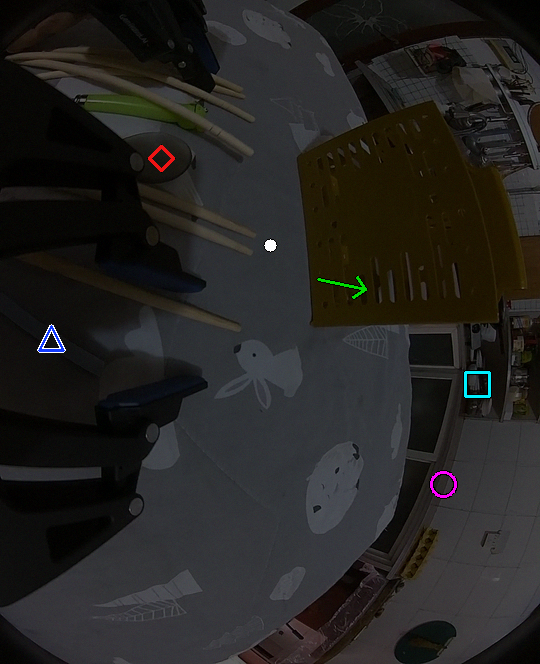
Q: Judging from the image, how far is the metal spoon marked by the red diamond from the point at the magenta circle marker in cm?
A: approx. 155.6 cm
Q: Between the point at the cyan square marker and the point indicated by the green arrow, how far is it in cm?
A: approx. 185.7 cm
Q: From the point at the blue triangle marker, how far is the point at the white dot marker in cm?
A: approx. 13.6 cm
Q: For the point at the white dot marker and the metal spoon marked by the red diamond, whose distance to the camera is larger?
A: the point at the white dot marker
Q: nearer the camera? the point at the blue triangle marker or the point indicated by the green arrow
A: the point at the blue triangle marker
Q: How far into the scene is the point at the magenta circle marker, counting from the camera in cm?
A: approx. 92.6 cm
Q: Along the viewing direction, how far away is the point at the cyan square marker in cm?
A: approx. 130.8 cm
